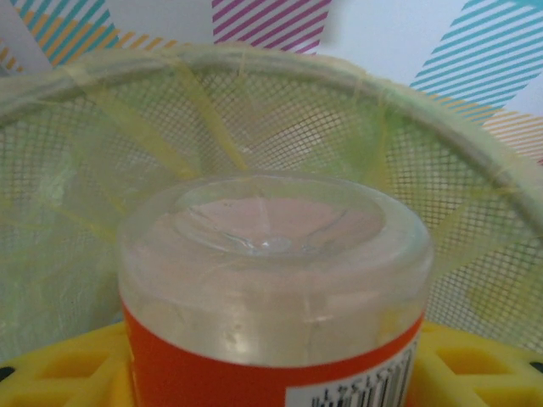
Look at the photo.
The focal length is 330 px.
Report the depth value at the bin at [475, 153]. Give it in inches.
5 inches

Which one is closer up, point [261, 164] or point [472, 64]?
point [261, 164]

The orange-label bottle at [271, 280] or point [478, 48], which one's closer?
the orange-label bottle at [271, 280]

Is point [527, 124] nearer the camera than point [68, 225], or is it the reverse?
point [68, 225]

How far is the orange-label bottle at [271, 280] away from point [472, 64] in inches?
11 inches

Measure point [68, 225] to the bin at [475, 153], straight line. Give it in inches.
7 inches

